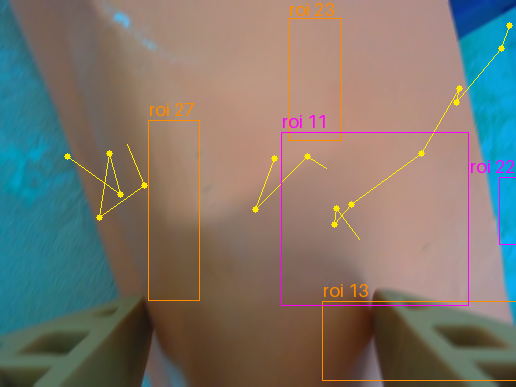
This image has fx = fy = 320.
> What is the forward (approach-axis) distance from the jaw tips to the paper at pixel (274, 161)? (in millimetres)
12
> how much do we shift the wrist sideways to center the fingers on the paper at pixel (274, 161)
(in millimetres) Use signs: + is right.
5
